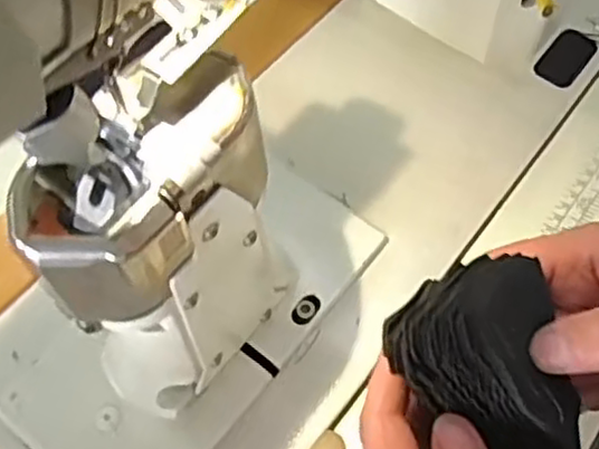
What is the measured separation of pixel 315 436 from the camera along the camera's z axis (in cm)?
38.8

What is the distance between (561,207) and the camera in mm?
439

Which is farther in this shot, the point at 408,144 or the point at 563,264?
the point at 408,144

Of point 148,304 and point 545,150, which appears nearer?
point 148,304

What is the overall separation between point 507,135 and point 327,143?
0.382 feet

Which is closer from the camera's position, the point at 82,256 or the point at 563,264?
the point at 82,256

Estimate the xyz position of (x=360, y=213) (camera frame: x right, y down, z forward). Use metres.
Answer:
(0.037, -0.006, 0.445)

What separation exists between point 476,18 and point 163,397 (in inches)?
11.79

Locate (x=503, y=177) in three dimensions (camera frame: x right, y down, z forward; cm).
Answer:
(12.7, -2.9, 45.4)

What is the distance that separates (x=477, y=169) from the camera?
0.457 metres

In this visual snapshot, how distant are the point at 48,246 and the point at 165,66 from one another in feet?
0.227

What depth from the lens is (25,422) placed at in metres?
0.396

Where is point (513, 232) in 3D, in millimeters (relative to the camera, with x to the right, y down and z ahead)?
(128, 5, 437)

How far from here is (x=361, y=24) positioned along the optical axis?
0.518 meters

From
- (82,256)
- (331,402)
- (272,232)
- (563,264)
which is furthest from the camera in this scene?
(272,232)

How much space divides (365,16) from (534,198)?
18.1 cm

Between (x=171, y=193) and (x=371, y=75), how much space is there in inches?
10.54

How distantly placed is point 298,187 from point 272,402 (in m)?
0.130

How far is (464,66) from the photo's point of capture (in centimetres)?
50.1

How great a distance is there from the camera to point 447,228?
0.444 m

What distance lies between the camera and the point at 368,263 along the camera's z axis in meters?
0.427

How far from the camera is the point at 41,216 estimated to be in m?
0.251

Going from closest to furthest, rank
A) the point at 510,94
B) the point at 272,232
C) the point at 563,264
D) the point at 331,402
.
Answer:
the point at 563,264 < the point at 331,402 < the point at 272,232 < the point at 510,94
